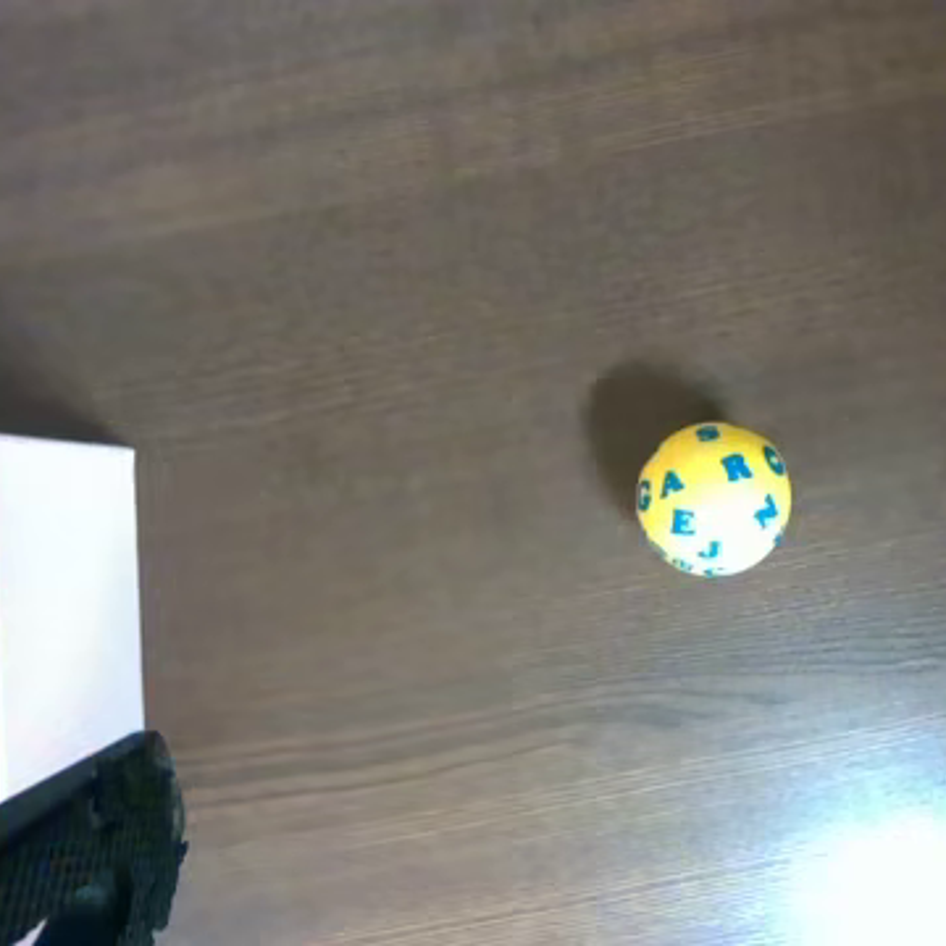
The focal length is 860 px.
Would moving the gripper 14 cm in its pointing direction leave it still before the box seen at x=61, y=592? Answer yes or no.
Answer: Yes.
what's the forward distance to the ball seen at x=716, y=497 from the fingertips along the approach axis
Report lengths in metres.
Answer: About 0.235 m.
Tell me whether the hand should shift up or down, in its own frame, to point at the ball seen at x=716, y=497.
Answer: Down.
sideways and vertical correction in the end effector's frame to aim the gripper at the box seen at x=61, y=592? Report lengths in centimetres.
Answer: 20.8 cm left; 11.1 cm down.
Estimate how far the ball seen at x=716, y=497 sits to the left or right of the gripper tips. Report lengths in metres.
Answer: 0.049 m right.
